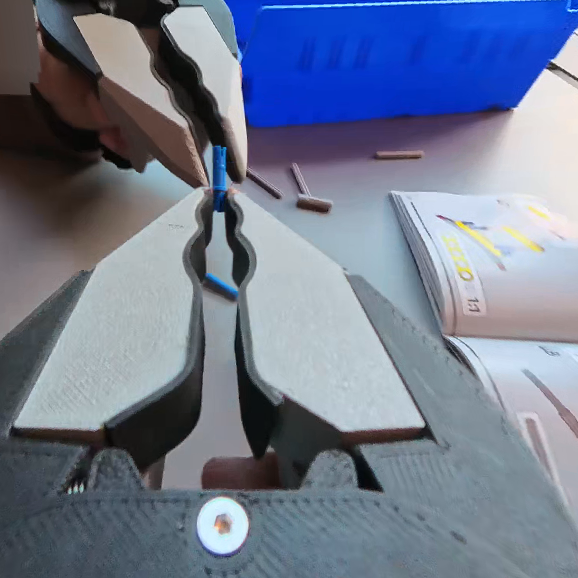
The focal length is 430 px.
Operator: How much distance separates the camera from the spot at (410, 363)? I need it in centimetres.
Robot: 8.2 centimetres.
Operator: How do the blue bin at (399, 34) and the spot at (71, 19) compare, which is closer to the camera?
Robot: The spot at (71, 19).
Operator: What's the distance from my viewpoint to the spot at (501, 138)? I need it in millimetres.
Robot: 397 millimetres.
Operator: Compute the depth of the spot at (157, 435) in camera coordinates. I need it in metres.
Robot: 0.071 metres.
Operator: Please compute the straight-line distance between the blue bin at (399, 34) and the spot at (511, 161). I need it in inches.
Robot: 5.6 inches.
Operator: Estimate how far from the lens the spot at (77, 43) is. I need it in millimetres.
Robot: 156 millimetres.
